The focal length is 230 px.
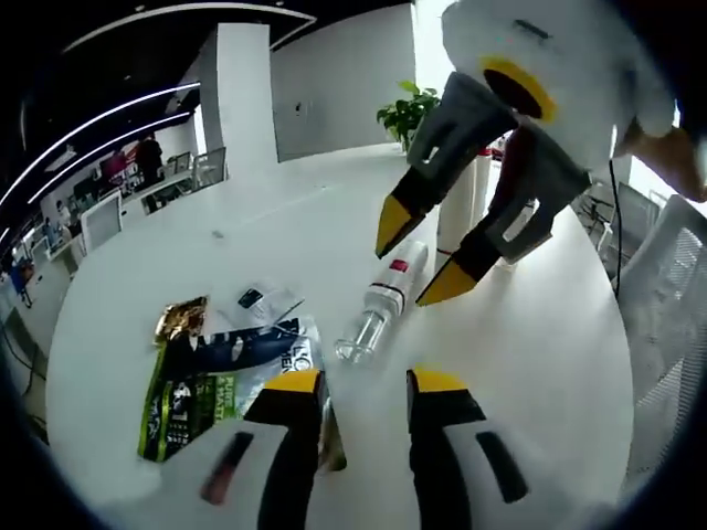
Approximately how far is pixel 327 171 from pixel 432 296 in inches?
25.12

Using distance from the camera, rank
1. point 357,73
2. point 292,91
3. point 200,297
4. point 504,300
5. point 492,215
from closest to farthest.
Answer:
point 492,215 < point 504,300 < point 200,297 < point 357,73 < point 292,91

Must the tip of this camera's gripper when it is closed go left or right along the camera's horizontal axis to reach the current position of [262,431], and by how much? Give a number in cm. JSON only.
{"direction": "left", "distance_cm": 2.5}

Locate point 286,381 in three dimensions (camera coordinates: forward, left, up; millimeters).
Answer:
(86, 30, -49)

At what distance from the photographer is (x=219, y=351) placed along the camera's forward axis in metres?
0.151

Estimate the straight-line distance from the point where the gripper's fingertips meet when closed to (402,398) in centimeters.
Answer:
4.4

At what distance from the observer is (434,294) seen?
0.139m

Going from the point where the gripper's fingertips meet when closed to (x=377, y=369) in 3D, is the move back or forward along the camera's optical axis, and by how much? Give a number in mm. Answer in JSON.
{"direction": "forward", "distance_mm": 20}

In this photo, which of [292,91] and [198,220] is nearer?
[198,220]

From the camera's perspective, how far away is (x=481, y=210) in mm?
221

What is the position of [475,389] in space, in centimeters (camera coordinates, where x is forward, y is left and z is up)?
(12.3, -7.7, -8.2)

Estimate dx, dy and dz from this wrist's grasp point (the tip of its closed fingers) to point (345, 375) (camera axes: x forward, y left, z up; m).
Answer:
(0.017, 0.006, -0.023)

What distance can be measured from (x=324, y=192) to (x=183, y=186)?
6.843ft

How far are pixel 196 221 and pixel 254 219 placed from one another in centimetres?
17.4

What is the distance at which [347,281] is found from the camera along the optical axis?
225 mm

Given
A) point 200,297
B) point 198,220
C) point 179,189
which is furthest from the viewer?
point 179,189

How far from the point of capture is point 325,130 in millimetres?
2774

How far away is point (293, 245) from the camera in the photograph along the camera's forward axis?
0.950 ft

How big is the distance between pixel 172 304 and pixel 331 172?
0.572m

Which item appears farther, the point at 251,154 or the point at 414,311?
the point at 251,154

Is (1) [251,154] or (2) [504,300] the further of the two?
(1) [251,154]

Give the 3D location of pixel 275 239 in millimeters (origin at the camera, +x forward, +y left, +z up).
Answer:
(310, 115, 36)

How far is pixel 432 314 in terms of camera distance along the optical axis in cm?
18.3

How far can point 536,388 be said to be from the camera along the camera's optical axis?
0.363 feet

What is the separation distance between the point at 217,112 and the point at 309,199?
8.430ft

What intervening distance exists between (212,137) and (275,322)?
118.04 inches

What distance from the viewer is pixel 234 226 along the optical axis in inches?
14.21
